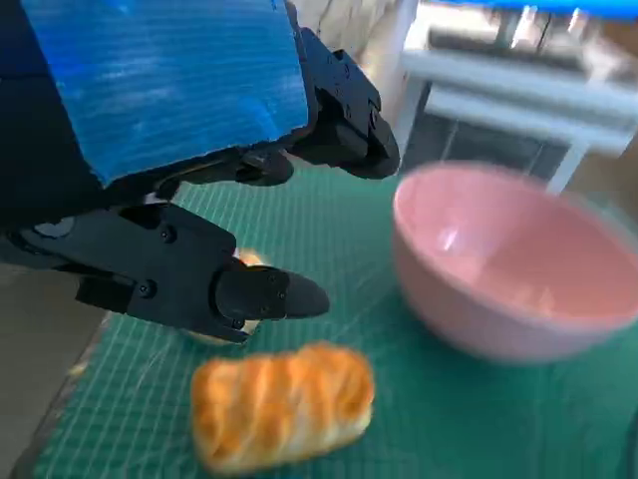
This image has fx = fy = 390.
Prompt: Pixel (567, 314) and pixel (253, 421): which one is nearer to the camera?
Response: pixel (253, 421)

Prompt: Which of these is closer to the viewer: pixel (239, 421) or pixel (489, 144)?
Response: pixel (239, 421)

Prompt: how far away is pixel (297, 361) from the camera in this shot
[m] Leave out the unit.
Response: 0.230

Prompt: Need depth of pixel (304, 223) from the camera. [m] Leave out the unit.
Response: 0.425

Prompt: How far is pixel (405, 308) from me, looking through this camera in m? Leave out the unit.
Response: 0.349

Prompt: Say how far pixel (253, 421) is from pixel (567, 314). [m] Leave out the unit.
Response: 0.256

Prompt: How far is pixel (297, 361) away from pixel (239, 421) in m? Leave out the unit.
Response: 0.046

